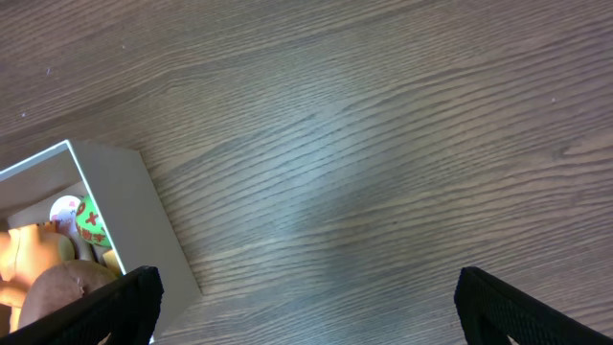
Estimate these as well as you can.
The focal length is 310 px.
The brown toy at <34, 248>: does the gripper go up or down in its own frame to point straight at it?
down
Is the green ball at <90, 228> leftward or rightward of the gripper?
left
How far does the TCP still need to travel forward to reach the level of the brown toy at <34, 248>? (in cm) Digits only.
17.0
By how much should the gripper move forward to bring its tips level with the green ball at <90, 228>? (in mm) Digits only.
174
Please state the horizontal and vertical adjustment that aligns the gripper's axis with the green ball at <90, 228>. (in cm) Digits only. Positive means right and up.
[-20.7, -10.2]
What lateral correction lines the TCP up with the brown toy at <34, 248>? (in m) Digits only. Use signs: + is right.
-0.266
